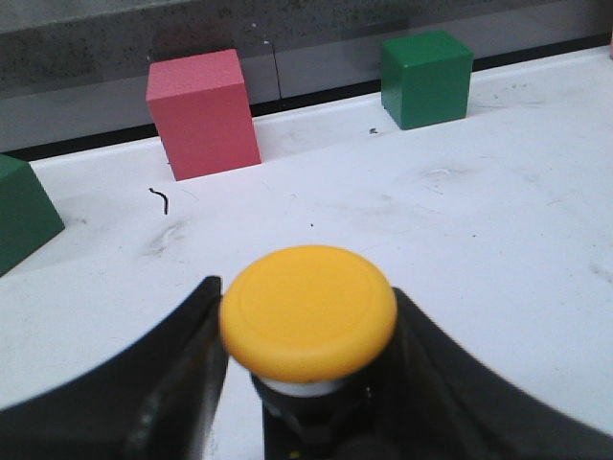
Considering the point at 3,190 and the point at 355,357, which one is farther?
the point at 3,190

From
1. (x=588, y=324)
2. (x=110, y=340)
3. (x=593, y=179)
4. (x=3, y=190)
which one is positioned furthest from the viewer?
(x=593, y=179)

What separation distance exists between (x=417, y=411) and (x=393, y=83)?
277 mm

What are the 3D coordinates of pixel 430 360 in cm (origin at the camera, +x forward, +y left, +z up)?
(8.3, -2.2, -2.7)

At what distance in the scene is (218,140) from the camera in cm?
30.3

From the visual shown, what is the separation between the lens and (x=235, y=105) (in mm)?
290

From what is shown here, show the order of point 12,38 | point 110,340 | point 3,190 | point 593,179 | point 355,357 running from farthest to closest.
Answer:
point 12,38 → point 593,179 → point 3,190 → point 110,340 → point 355,357

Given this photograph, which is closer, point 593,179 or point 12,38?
point 593,179

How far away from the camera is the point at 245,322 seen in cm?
9.8

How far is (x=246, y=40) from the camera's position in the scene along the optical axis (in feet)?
1.116

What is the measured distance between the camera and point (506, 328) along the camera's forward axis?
0.200 metres

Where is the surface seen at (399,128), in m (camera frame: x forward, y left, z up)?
(0.336, -0.066, 0.057)

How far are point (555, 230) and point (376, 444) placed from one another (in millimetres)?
182

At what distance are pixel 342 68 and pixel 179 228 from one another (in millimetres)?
188

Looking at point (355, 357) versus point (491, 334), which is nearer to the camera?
point (355, 357)

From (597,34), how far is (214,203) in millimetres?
357

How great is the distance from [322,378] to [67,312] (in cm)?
19.0

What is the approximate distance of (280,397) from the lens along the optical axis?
0.100m

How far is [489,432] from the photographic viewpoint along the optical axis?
0.064 metres

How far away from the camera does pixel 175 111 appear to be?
0.285m

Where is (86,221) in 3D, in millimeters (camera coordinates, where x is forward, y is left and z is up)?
(292, 136, -8)

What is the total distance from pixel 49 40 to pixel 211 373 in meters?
0.299

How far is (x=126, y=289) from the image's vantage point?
0.796 ft
